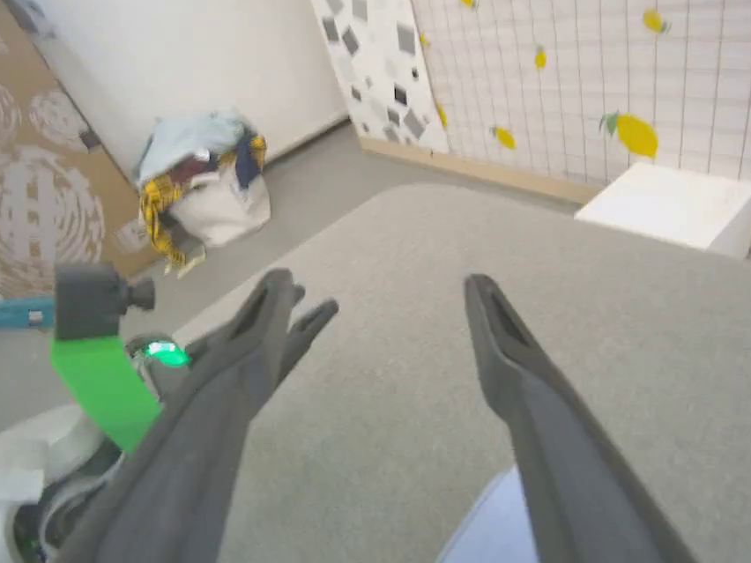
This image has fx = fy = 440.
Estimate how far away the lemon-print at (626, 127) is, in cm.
85.8
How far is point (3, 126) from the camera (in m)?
1.398
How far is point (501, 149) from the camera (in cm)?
119.9
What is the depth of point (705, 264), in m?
0.355
